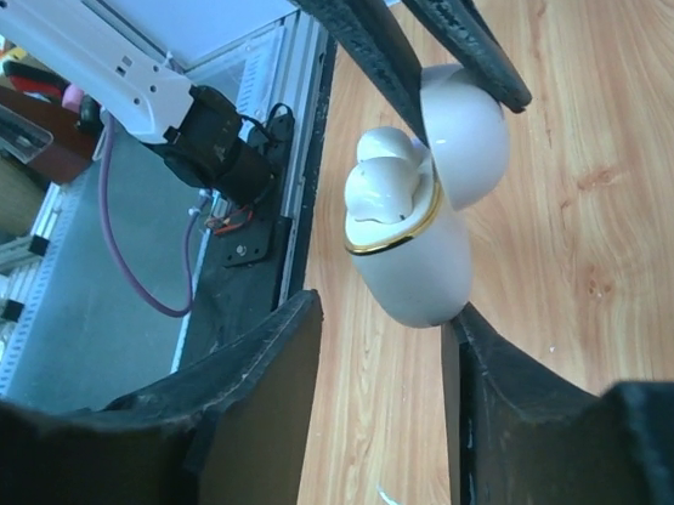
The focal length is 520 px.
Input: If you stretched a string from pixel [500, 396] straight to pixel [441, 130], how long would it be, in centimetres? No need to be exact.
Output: roughly 5 centimetres
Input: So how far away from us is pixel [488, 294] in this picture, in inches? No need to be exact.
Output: roughly 16 inches
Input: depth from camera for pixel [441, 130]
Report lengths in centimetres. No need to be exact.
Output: roughly 9 centimetres
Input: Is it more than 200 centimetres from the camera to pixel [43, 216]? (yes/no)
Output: no
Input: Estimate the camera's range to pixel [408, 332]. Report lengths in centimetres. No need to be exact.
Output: roughly 43 centimetres
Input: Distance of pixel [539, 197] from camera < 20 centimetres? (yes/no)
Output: no
